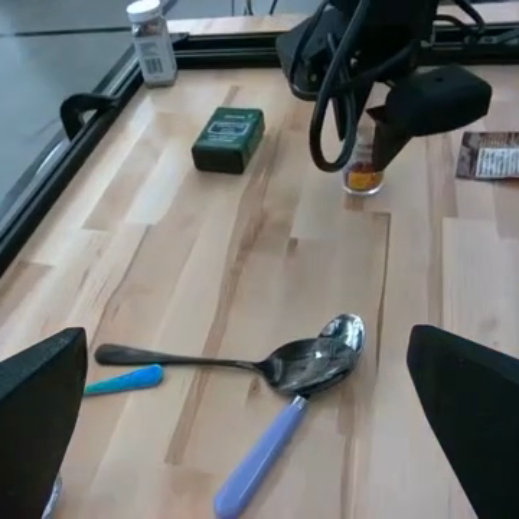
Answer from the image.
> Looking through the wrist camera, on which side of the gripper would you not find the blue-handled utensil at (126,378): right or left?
right
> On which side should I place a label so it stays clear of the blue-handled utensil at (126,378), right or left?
right
